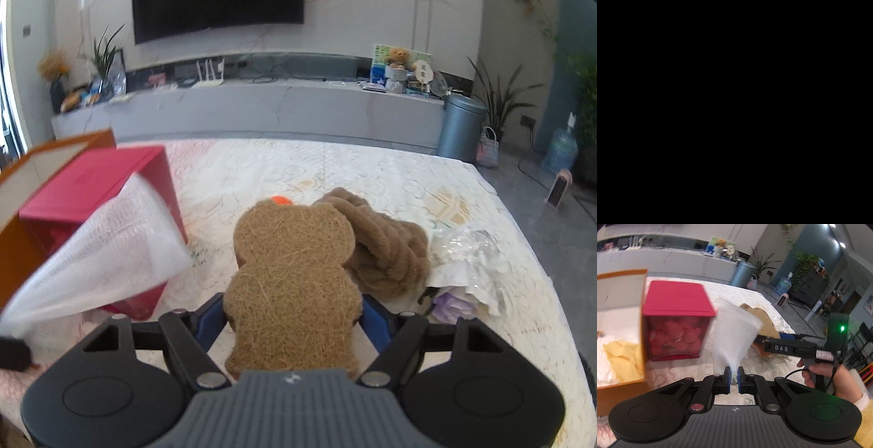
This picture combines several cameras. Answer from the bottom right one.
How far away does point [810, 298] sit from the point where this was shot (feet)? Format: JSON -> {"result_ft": 9.3}
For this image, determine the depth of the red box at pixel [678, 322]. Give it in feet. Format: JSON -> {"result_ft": 0.6}
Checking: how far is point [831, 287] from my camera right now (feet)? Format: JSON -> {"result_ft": 10.7}
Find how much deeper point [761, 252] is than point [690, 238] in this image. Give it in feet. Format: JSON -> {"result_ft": 1.8}
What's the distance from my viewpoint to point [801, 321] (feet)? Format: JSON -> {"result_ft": 6.5}
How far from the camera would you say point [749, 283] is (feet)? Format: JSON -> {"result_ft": 5.9}
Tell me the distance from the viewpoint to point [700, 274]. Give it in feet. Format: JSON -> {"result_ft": 5.0}
